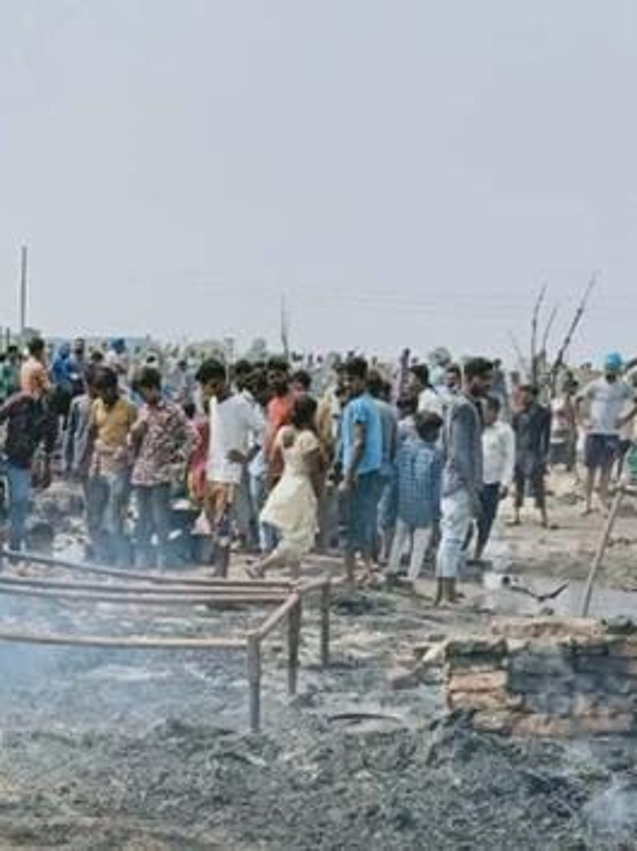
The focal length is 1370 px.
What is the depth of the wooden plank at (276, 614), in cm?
694.7
